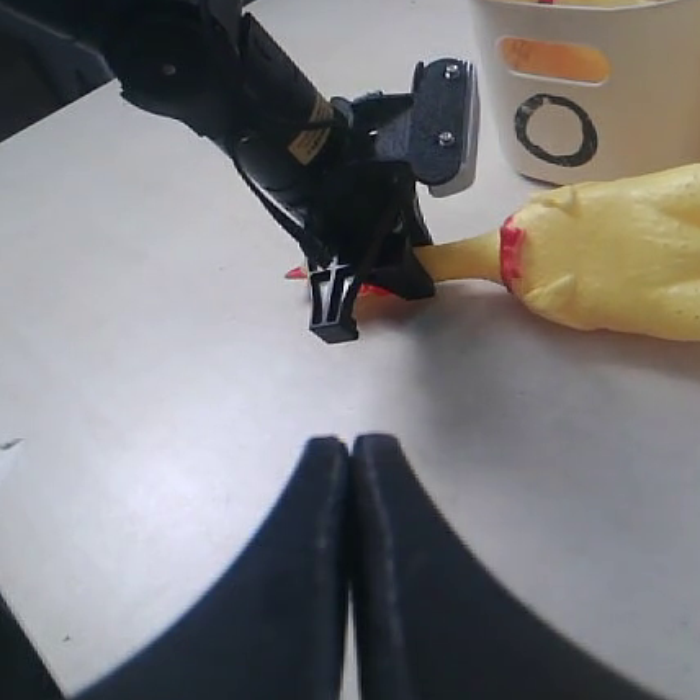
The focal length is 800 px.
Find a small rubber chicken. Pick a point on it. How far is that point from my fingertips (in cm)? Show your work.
Where the fingertips would meet: at (347, 492), depth ≈ 12.0 cm
Small rubber chicken: at (645, 254), depth ≈ 42.1 cm
Forward = object depth − fingertip depth = 42.1 − 12.0 = 30.1 cm
Right of the fingertips ≈ 15.4 cm
Down from the fingertips ≈ -4.5 cm
Distance = √(forward² + right² + down²) = √(30.1² + 15.4² + (-4.5)²) = 34.1 cm
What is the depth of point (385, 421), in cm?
45.6
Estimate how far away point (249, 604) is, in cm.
7.4
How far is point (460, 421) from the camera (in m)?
0.441
